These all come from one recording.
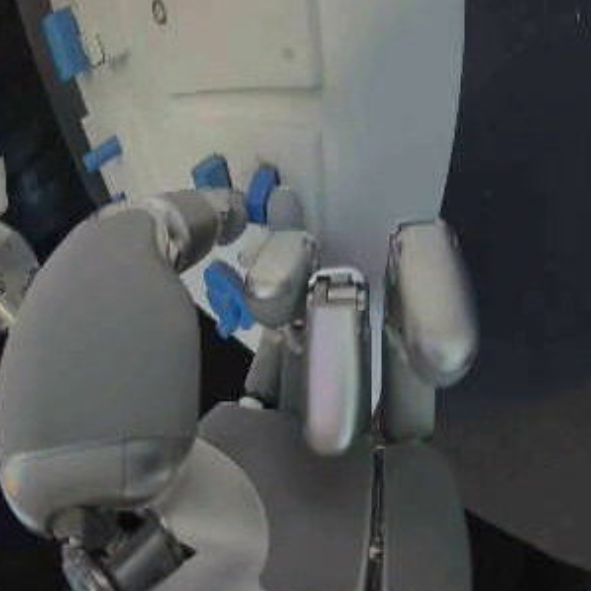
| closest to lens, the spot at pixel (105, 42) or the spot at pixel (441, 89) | spot at pixel (441, 89) |
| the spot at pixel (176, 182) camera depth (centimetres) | 18.4 |
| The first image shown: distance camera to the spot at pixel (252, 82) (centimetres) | 9.9 |
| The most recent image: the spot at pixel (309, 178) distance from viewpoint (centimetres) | 11.6 |
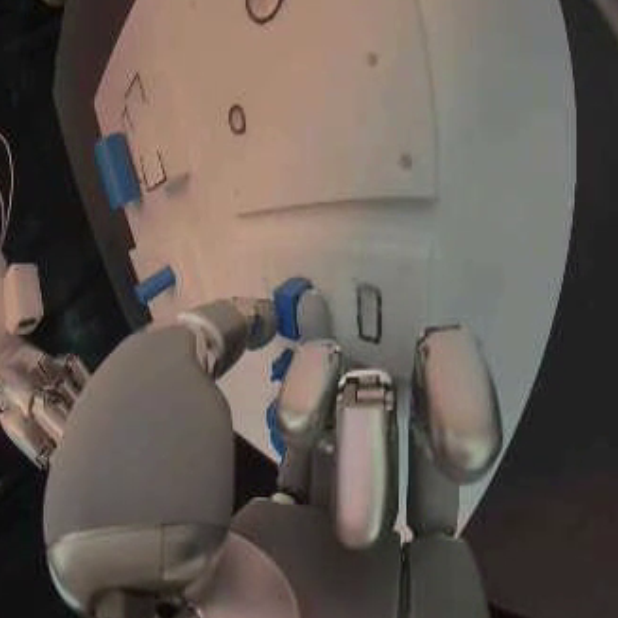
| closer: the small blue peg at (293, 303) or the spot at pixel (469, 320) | spot at pixel (469, 320) |
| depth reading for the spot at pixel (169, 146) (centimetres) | 14.6 |
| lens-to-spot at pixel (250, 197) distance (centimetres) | 13.2 |
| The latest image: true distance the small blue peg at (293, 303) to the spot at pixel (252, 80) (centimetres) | 8.9 |
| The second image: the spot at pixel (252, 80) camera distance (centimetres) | 10.3 |
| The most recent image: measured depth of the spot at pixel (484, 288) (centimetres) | 8.8 |
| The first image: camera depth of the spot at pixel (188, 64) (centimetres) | 10.9 |
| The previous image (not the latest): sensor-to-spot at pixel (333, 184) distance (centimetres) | 11.5 |
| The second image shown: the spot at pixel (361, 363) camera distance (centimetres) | 13.4 |
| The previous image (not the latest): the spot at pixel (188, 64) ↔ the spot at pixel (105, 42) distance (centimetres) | 8.7 |
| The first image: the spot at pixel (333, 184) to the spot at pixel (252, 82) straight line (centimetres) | 5.1 |
